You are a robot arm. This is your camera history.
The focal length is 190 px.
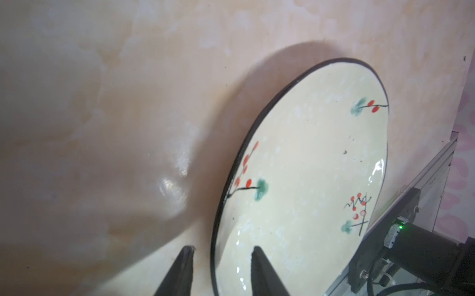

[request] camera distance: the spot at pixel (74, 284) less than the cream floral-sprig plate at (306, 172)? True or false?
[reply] true
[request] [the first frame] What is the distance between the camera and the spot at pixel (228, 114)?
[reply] ~104 mm
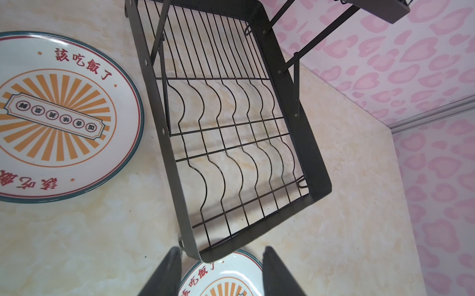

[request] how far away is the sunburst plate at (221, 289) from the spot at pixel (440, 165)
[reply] ~837 mm
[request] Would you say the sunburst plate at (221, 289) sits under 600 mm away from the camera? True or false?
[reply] true
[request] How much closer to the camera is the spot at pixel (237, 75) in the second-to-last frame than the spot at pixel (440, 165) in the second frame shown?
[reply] 592 mm
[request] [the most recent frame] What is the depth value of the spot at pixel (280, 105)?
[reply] ~425 mm
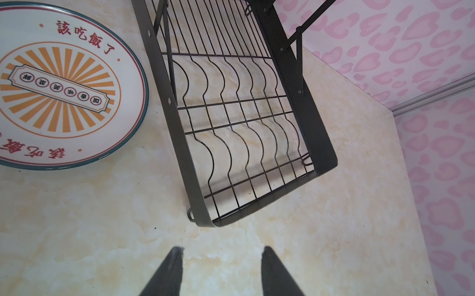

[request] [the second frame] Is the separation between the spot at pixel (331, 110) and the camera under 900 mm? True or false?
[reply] true
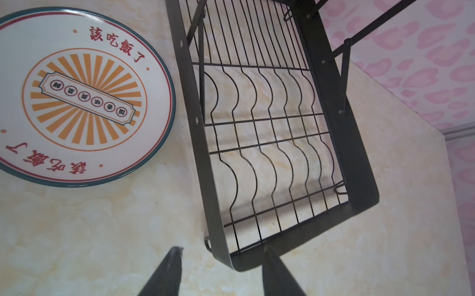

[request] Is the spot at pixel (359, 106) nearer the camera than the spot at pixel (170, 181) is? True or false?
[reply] false
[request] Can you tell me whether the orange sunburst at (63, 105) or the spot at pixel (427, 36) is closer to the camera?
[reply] the orange sunburst at (63, 105)
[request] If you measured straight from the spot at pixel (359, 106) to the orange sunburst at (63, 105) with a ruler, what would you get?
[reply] ~589 mm
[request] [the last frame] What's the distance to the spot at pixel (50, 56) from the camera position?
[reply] ~199 mm
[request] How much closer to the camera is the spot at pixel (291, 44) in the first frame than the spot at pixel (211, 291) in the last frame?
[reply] 111 mm
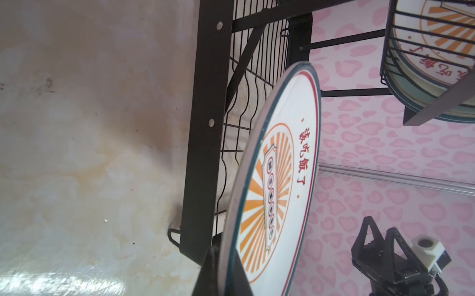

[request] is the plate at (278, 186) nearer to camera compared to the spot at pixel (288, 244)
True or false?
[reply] true
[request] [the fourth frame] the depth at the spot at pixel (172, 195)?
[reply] ~234 mm
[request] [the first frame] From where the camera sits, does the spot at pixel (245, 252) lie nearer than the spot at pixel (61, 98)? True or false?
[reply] false
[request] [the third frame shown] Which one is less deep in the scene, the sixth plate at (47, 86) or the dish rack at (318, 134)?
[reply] the sixth plate
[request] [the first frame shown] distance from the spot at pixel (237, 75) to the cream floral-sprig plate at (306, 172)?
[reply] ~91 mm
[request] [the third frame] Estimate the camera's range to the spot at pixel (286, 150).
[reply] ~398 mm
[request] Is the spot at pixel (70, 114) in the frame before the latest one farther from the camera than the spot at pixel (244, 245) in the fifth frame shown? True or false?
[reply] true
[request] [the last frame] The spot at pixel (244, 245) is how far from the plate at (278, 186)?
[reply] ~60 mm
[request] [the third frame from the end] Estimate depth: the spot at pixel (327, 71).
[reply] ~612 mm
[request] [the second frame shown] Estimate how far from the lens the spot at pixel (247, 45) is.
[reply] ~455 mm
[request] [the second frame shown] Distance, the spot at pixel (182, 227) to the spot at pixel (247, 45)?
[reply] ~407 mm
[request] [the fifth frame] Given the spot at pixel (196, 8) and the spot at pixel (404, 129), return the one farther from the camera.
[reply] the spot at pixel (404, 129)
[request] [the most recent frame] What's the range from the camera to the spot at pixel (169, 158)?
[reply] ~225 mm
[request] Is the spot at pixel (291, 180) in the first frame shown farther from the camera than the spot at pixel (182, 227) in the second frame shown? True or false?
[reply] false
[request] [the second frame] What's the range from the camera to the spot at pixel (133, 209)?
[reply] ~236 mm
